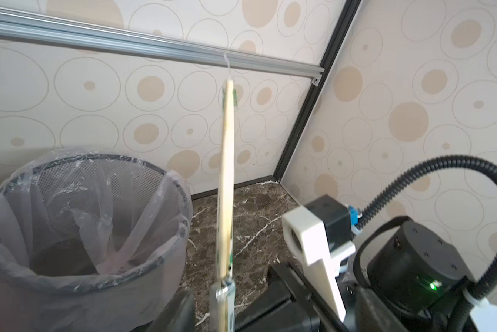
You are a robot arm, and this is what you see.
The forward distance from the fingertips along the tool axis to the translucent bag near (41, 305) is 103 millimeters.
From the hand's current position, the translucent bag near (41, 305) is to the left.
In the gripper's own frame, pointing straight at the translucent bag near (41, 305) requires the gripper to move down.
